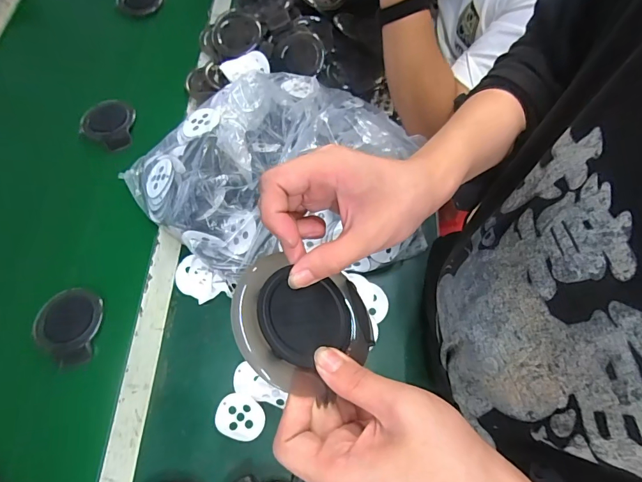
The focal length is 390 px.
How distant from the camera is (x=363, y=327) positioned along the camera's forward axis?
0.840 feet

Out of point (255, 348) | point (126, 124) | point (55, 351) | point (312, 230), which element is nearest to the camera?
point (255, 348)

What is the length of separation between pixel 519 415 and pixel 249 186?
1.299 ft

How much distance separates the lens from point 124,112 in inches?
26.38

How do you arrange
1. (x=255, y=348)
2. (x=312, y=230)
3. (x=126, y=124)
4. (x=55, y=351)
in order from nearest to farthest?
1. (x=255, y=348)
2. (x=312, y=230)
3. (x=55, y=351)
4. (x=126, y=124)

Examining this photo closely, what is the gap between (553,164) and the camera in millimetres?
250

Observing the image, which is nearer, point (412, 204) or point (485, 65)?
point (412, 204)

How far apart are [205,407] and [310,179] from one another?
1.358ft

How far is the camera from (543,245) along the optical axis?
0.25 m

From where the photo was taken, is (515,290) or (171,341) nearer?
(515,290)

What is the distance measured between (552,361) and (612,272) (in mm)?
71

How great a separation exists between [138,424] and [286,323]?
1.289 feet

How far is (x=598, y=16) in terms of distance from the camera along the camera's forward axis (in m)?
0.25

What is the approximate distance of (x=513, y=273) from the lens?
271mm

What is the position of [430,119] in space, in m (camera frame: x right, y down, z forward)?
(0.167, -0.185, 0.593)

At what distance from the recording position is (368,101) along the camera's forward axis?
704 millimetres

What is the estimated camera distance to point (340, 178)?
221mm

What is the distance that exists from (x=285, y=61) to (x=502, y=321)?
60.8cm

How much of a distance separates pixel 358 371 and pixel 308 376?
0.03 meters

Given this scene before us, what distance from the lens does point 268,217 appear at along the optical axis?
220 millimetres

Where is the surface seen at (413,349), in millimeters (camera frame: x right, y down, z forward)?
(127, 150, 536)

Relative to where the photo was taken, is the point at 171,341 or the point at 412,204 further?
the point at 171,341

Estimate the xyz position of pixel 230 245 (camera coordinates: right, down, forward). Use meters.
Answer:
(-0.126, 0.007, 0.544)
